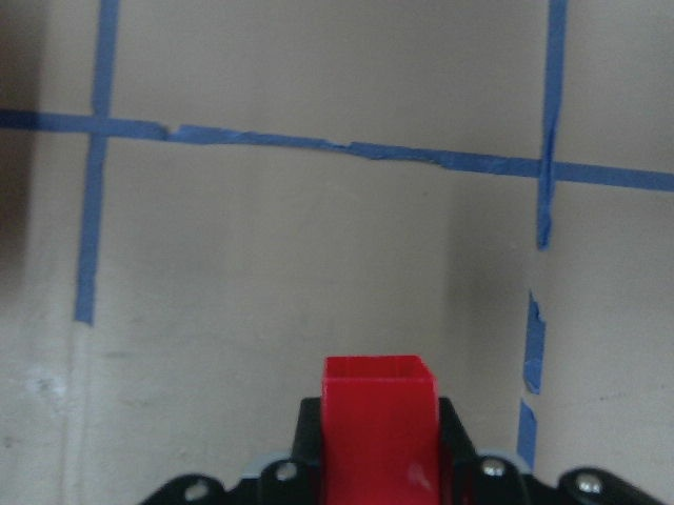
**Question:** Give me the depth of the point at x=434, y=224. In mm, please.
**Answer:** 261

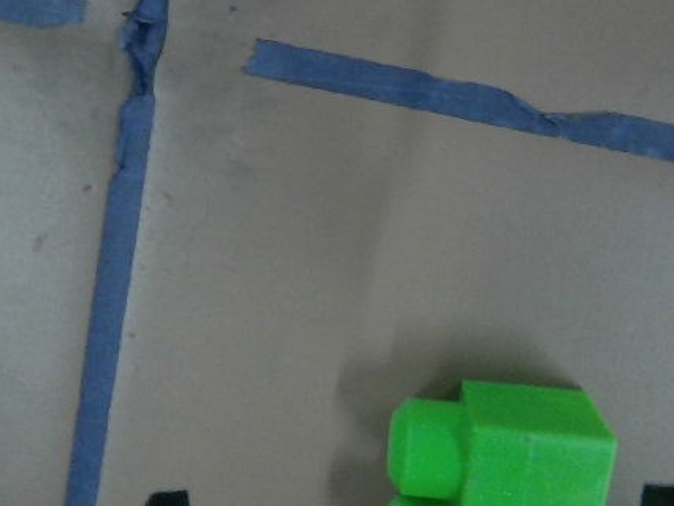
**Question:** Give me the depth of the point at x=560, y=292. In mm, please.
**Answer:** 213

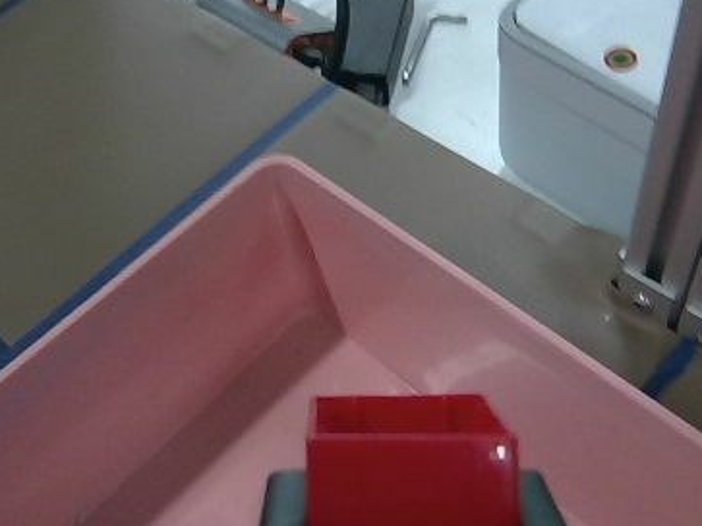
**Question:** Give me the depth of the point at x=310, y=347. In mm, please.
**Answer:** 427

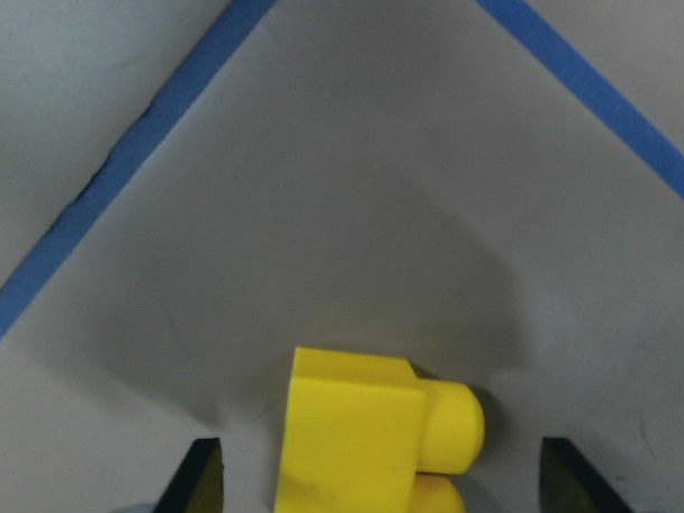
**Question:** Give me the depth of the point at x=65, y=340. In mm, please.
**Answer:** 168

